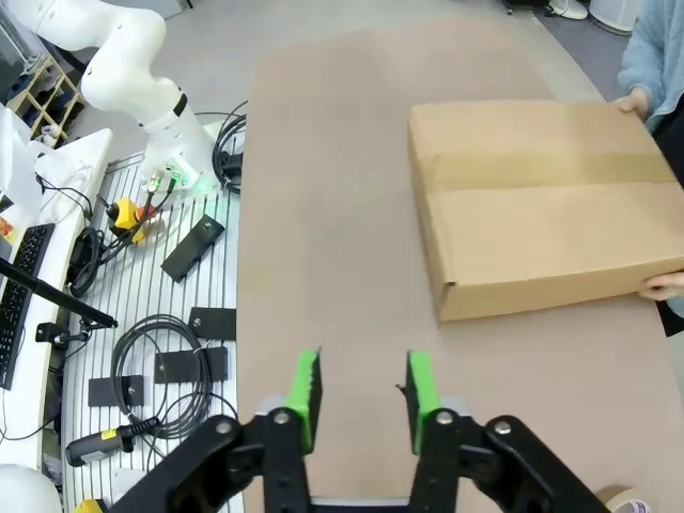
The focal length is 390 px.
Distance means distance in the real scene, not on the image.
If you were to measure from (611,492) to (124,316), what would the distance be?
90.9 cm

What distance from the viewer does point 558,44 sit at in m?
1.938

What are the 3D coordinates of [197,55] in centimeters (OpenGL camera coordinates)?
(-110.6, 160.6, -245.1)

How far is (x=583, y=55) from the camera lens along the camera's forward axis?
187.0cm

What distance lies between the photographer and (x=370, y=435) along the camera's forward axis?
0.421 m

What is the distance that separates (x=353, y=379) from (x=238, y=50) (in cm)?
264.2

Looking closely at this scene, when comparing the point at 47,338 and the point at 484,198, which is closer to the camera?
the point at 484,198

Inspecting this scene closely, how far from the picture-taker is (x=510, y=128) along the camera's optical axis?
1.340ft

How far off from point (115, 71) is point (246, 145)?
27.9 centimetres

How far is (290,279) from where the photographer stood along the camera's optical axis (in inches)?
20.66

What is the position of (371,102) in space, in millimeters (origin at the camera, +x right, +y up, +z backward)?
(53, 300, -654)

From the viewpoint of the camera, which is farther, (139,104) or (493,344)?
(139,104)

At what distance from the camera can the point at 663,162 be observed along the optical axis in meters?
0.361

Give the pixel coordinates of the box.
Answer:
(544, 203)

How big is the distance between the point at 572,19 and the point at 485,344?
2989 millimetres

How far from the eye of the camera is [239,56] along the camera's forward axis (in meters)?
2.315

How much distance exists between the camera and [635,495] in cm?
28.6

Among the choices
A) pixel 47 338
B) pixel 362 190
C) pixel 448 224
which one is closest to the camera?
pixel 448 224
